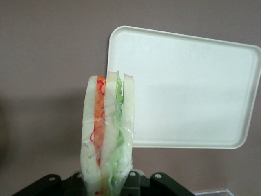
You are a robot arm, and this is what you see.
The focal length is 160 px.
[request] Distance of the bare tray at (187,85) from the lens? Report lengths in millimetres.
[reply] The bare tray at (187,85) sits about 386 millimetres away.
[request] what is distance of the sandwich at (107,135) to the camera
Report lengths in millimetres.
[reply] 141 millimetres, roughly.
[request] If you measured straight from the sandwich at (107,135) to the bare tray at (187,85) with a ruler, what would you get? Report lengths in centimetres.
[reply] Close to 30.0 centimetres.
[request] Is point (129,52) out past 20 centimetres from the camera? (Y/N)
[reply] Y
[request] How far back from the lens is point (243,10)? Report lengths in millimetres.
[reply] It's 379 millimetres away.
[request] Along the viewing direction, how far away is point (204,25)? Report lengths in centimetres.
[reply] It's 37.0 centimetres away.
